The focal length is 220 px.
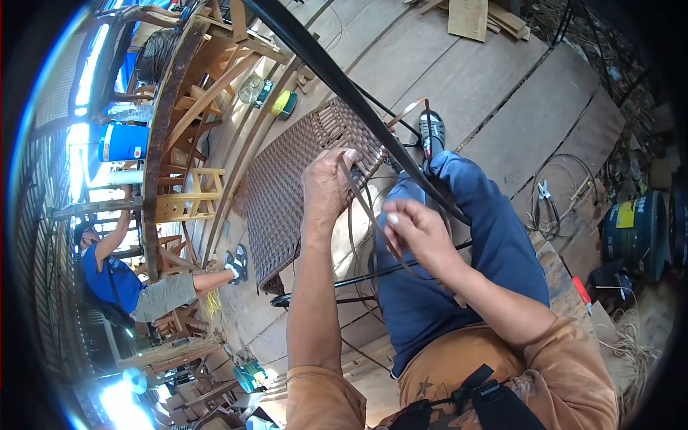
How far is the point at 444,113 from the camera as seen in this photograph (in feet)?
2.338

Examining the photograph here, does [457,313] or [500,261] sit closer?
[500,261]

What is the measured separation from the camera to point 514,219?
343 mm

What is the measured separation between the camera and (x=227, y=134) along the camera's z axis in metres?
1.507

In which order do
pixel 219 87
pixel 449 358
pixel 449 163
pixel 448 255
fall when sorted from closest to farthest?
pixel 448 255 < pixel 449 358 < pixel 449 163 < pixel 219 87

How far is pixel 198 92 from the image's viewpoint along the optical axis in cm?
142.2

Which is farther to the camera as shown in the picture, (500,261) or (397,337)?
(397,337)

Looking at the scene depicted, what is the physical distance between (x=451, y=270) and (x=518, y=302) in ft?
0.386

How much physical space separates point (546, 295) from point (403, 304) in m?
0.339

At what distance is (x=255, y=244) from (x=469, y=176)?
557 millimetres

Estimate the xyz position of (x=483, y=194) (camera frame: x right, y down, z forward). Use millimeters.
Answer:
(289, -60, 415)

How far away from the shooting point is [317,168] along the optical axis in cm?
29.8

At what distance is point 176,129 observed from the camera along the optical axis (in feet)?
2.267

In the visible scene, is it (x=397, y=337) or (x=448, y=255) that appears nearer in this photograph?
(x=448, y=255)

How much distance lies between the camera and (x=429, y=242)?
10.22 inches

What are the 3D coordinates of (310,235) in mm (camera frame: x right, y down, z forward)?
(-54, 18, 294)

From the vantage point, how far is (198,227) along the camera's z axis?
1979mm

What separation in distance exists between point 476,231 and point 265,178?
511 millimetres

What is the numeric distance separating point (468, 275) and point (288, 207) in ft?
1.104

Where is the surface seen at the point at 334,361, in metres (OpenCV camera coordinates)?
(-0.024, 0.204, 0.276)

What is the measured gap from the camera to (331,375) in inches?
9.86

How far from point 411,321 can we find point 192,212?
1607 millimetres

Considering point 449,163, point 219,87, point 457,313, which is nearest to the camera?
point 457,313
